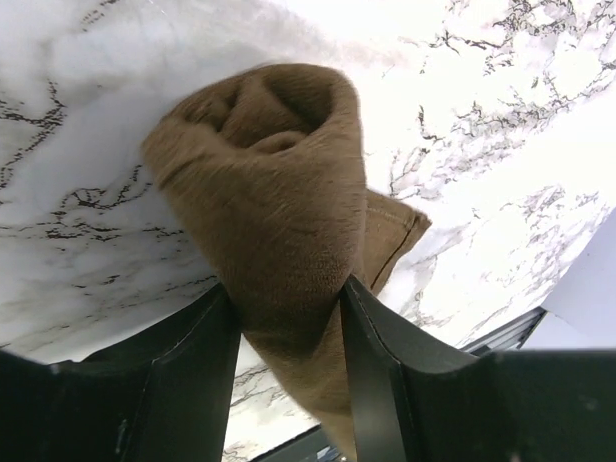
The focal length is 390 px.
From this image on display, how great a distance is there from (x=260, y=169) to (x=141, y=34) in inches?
1.58

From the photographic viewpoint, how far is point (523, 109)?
0.715 feet

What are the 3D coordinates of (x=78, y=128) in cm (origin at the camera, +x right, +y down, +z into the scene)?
(-5.2, -2.3, 8.8)

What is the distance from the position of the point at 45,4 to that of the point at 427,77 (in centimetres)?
12.6

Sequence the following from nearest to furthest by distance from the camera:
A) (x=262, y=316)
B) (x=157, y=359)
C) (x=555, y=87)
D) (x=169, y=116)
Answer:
(x=157, y=359) → (x=169, y=116) → (x=262, y=316) → (x=555, y=87)

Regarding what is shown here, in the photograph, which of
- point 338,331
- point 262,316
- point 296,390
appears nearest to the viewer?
point 262,316

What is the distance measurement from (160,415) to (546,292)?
696mm

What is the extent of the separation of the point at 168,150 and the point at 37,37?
1.33 inches

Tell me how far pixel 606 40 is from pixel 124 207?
0.931 feet

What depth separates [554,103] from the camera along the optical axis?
0.781 feet

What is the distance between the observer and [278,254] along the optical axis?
0.11 m

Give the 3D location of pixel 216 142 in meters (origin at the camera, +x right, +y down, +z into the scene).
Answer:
(-0.024, -0.023, 0.102)

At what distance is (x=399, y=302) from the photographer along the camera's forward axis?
10.37 inches

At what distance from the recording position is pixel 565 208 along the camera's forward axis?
1.298 feet

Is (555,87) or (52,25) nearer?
(52,25)

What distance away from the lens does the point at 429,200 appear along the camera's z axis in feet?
0.69

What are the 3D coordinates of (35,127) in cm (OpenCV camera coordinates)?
(-5.9, -2.2, 8.3)

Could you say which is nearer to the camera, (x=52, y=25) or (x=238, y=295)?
(x=52, y=25)

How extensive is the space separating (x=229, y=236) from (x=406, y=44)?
91 millimetres

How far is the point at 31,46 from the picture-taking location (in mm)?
76

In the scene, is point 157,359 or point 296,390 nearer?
point 157,359

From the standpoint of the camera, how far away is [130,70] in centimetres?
8.8

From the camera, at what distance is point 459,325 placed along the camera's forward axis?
15.72 inches
